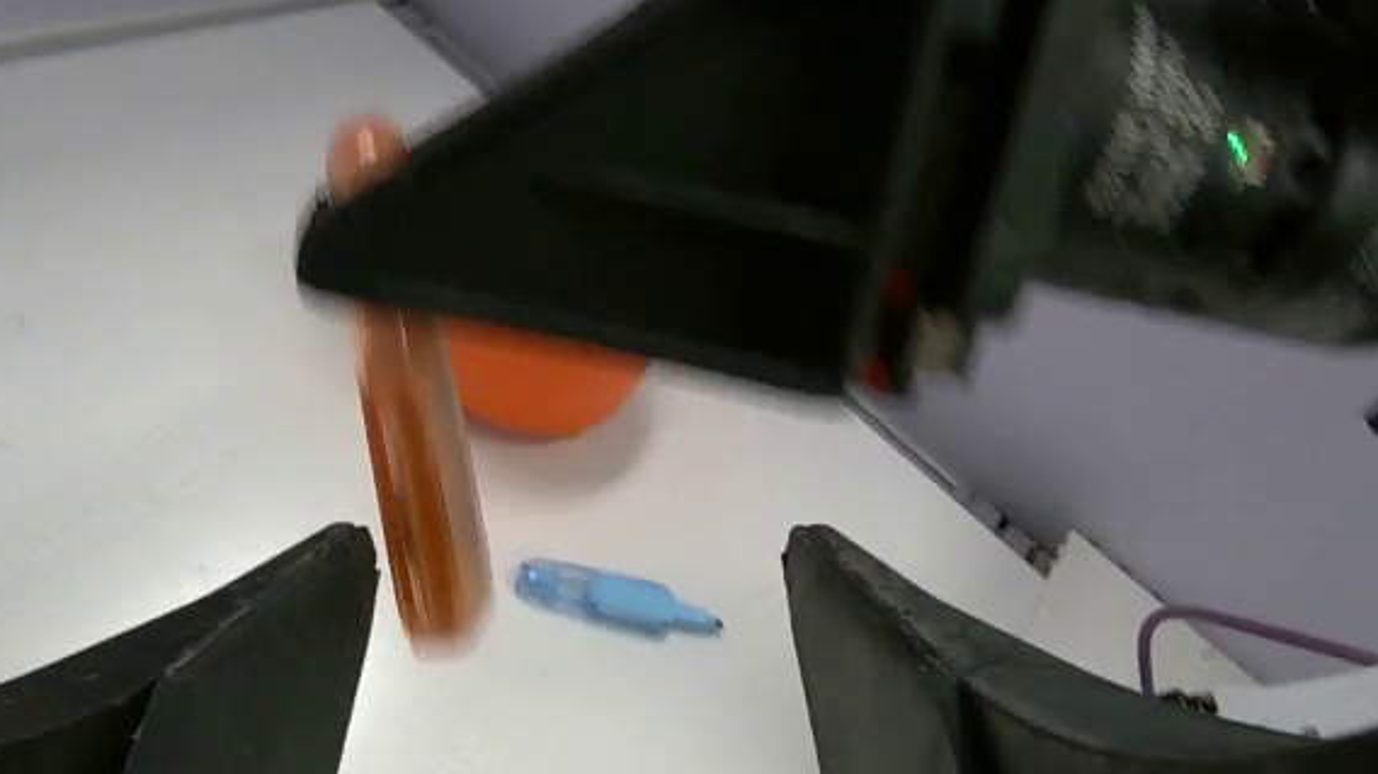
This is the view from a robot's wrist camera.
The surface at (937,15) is 14.3 inches above the table.
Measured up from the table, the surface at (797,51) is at 13.8 inches.
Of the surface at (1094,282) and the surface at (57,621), the surface at (57,621) is lower.
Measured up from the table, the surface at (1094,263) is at 13.3 inches.
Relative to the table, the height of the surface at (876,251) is 13.3 inches.
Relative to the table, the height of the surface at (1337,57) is 14.9 inches.
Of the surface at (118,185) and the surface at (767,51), the surface at (118,185) is lower.
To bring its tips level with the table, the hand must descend 11.2 inches.
